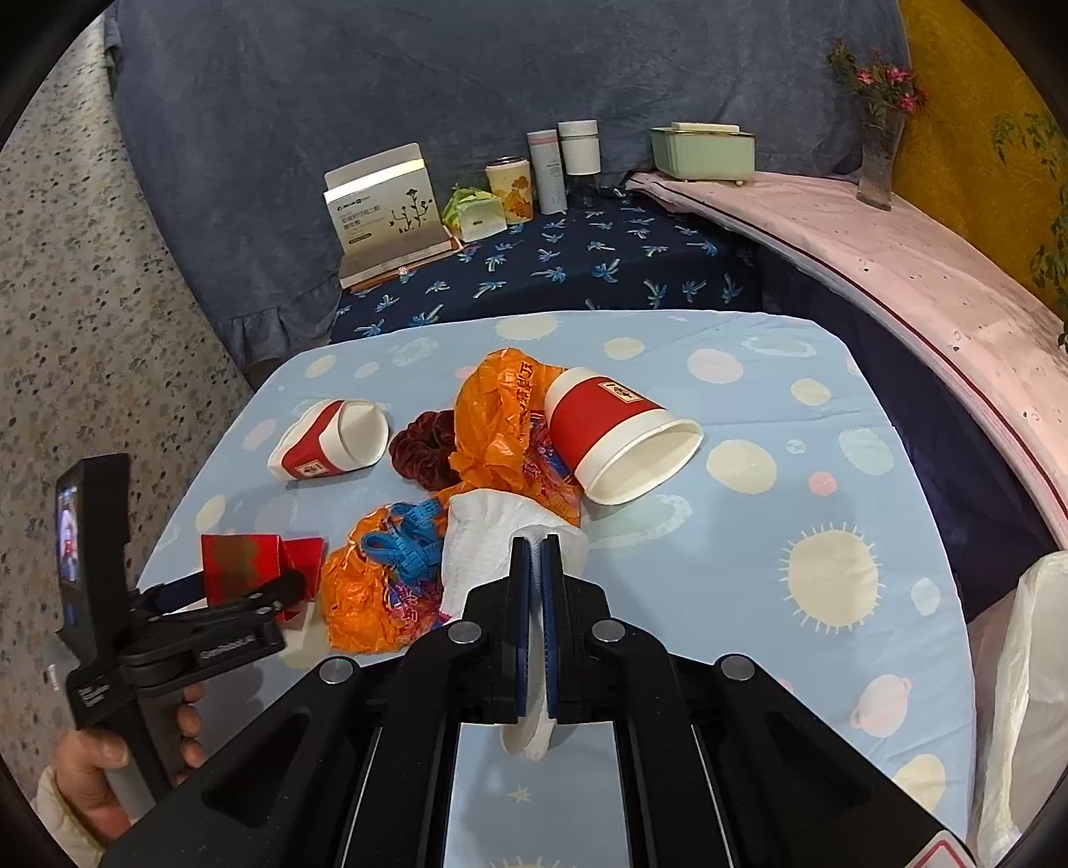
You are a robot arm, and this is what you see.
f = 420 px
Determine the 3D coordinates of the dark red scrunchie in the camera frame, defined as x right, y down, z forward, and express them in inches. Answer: [-3.0, 0.0, 10.4]
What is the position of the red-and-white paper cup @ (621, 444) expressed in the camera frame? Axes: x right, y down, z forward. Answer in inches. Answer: [1.7, -0.1, 8.5]
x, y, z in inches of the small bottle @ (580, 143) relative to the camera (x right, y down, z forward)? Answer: [3.5, -24.6, 26.6]
